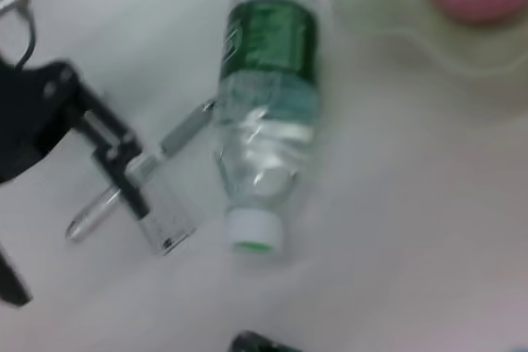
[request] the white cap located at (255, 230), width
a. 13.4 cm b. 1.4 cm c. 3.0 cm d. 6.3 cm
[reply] c
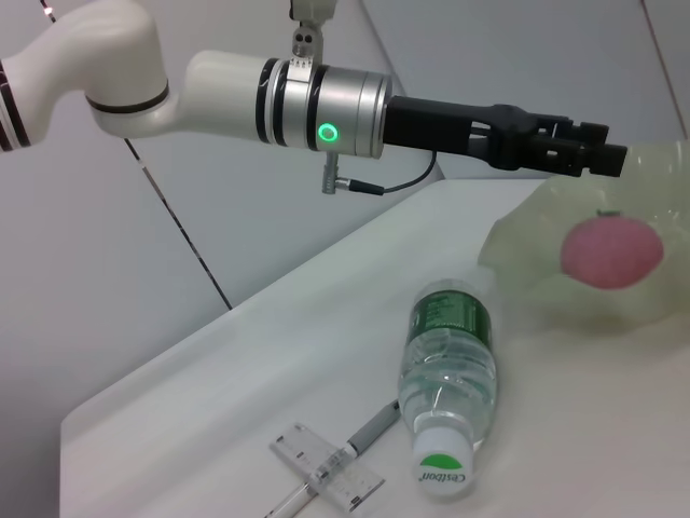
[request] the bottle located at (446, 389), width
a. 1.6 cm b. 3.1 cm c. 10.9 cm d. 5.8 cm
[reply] d
